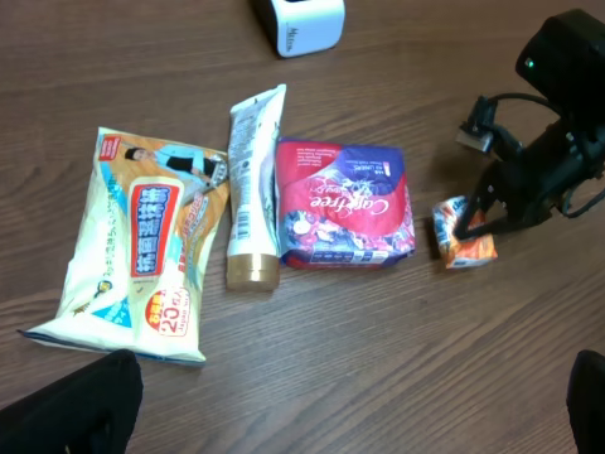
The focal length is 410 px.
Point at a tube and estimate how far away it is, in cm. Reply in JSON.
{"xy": [252, 254], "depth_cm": 35.9}
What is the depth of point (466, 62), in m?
0.593
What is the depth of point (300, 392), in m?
0.375
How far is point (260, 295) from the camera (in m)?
0.397
